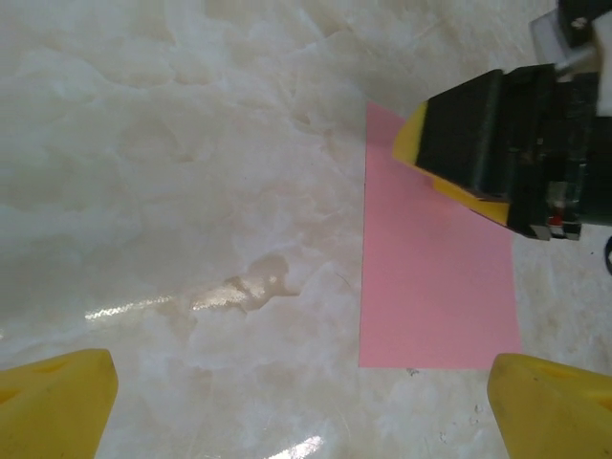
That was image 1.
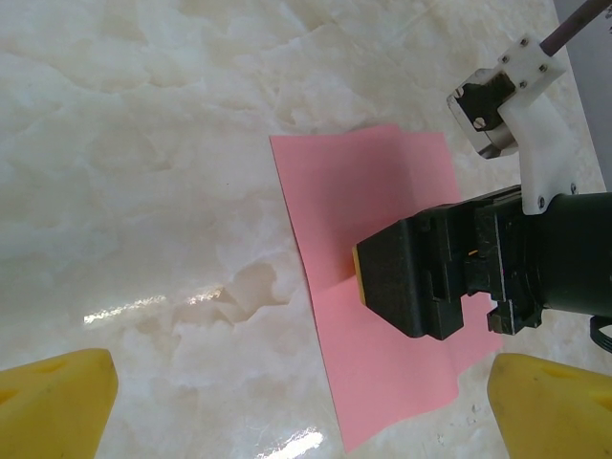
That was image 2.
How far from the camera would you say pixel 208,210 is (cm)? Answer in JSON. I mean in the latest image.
{"value_cm": 19.2}
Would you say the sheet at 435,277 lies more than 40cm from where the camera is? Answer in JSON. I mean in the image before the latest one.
{"value": false}
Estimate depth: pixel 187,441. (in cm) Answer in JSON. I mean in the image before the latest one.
{"value_cm": 17.1}
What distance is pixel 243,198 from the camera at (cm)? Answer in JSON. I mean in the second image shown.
{"value_cm": 20.5}
